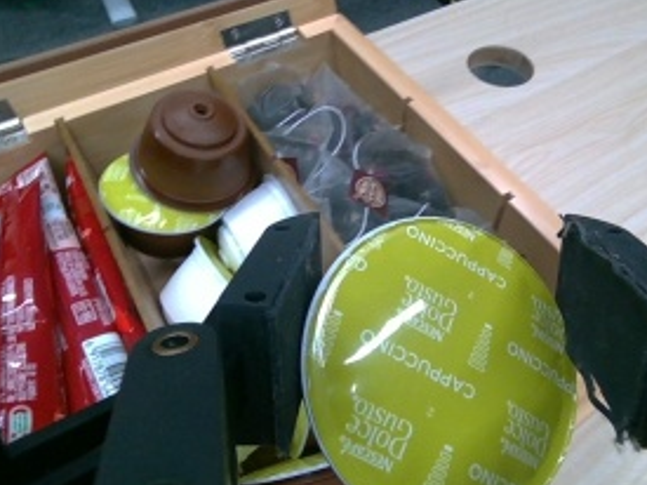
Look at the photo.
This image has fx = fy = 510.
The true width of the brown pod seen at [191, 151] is 4.8 centimeters.
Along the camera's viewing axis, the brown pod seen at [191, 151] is 20.1 centimeters out.
